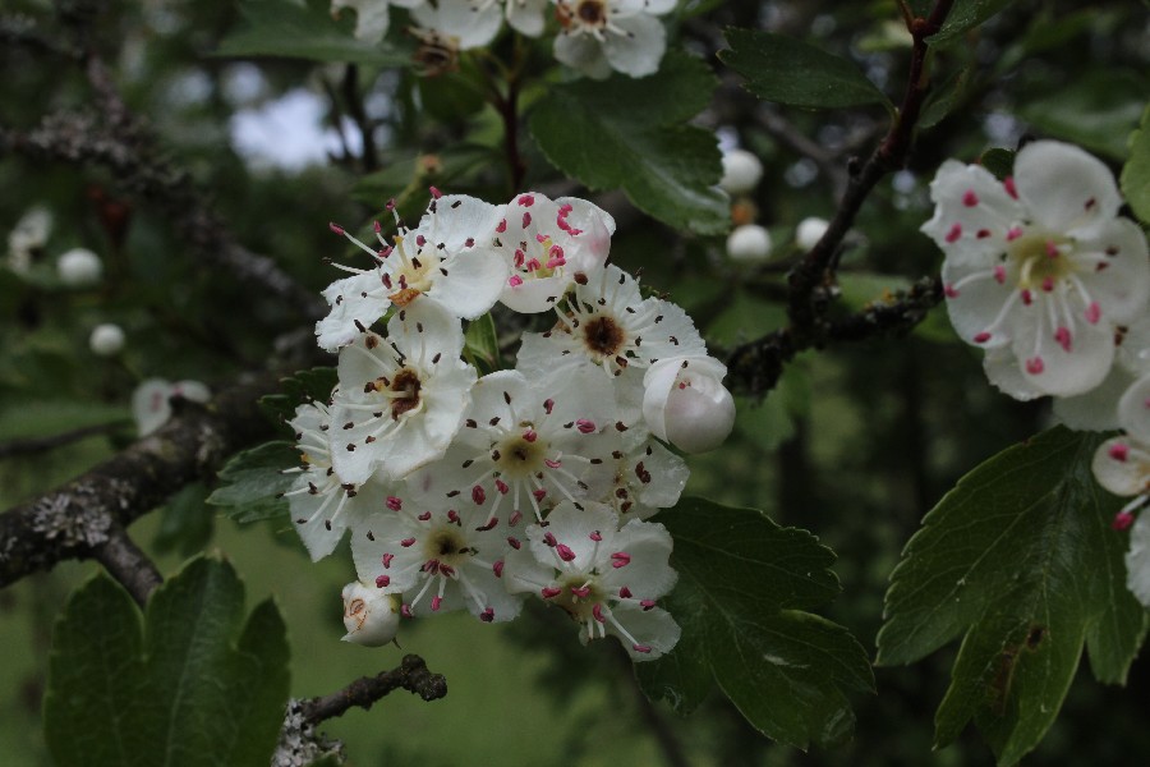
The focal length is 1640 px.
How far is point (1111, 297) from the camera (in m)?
0.132
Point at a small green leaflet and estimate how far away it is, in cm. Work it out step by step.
Pixel: (758, 627)
Edges: (684, 499), (827, 744)
Apparent span = √((827 - 684)² + (744 - 499)²) = 284 px
True span ≈ 2.6 cm
Distance = focal length · true span / apparent span = 1640 · 2.6 / 284 = 15.0 cm
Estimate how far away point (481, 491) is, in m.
0.143
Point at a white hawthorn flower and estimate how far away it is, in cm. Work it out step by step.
Pixel: (527, 445)
Edges: (422, 496), (613, 404)
Apparent span = √((613 - 422)² + (496 - 404)²) = 212 px
True span ≈ 1.9 cm
Distance = focal length · true span / apparent span = 1640 · 1.9 / 212 = 14.7 cm
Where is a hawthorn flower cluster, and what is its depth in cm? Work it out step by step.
Pixel: (504, 431)
Edges: (481, 201), (519, 611)
Apparent span = √((519 - 481)² + (611 - 201)²) = 412 px
True span ≈ 3.7 cm
Distance = focal length · true span / apparent span = 1640 · 3.7 / 412 = 14.7 cm
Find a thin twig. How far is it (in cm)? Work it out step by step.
Pixel: (377, 689)
Edges: (302, 711), (441, 674)
Apparent span = √((441 - 302)² + (711 - 674)²) = 144 px
True span ≈ 1.3 cm
Distance = focal length · true span / apparent span = 1640 · 1.3 / 144 = 14.8 cm
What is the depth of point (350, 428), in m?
0.147
